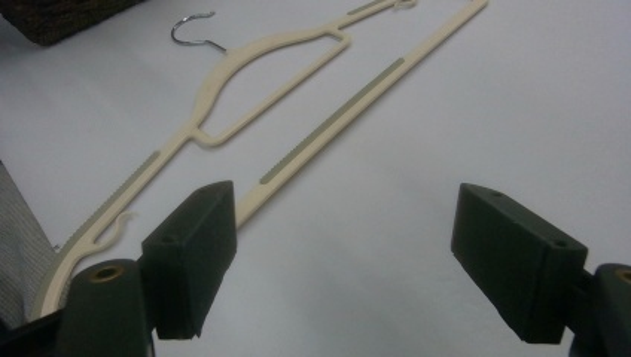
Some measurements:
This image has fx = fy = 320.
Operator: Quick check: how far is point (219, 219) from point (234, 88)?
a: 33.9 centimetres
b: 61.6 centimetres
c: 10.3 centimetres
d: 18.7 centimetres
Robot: d
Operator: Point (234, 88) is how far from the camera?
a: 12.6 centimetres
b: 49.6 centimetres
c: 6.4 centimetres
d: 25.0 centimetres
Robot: d
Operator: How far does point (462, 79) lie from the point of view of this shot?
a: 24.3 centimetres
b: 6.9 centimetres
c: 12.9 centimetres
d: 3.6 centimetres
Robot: a
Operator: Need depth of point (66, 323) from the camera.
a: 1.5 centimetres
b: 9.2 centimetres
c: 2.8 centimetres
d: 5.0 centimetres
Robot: d
